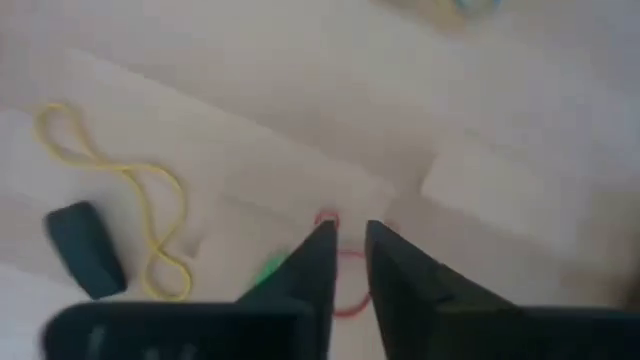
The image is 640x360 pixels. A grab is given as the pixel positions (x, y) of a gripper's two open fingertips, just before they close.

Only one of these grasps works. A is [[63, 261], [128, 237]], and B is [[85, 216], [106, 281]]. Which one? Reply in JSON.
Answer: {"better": "A", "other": "too_narrow"}

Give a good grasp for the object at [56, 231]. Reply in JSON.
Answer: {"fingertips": [[41, 264], [150, 238]]}

